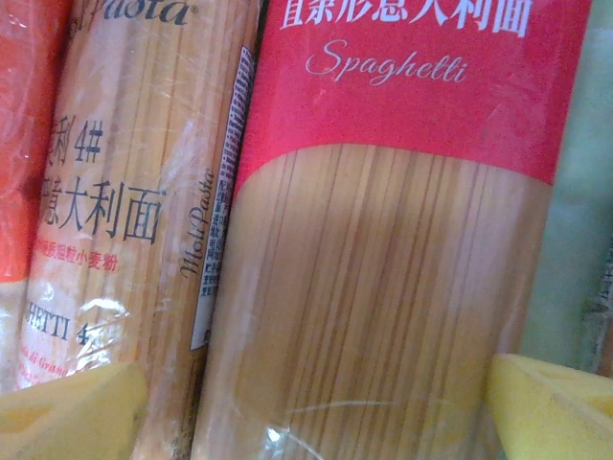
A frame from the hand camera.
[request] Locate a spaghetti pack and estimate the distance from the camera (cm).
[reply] (x=134, y=220), 10.0 centimeters
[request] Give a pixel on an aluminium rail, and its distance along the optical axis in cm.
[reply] Can't see any aluminium rail.
